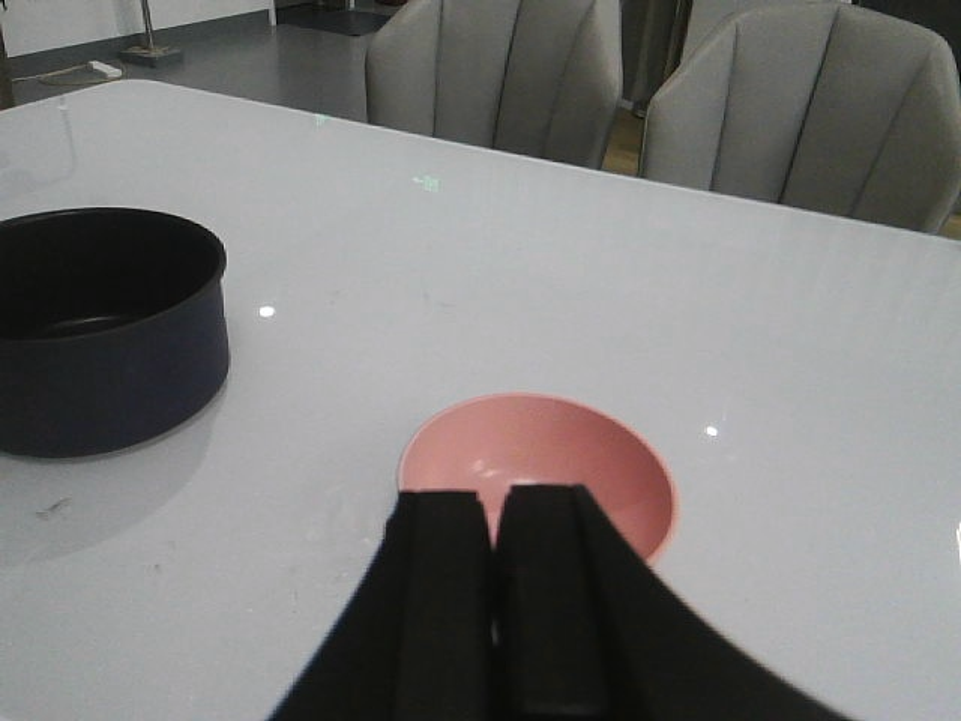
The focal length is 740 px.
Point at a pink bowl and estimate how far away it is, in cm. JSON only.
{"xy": [488, 443], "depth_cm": 40.7}
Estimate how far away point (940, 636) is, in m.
0.365
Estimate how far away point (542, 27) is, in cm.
132.7
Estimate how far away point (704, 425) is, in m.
0.490
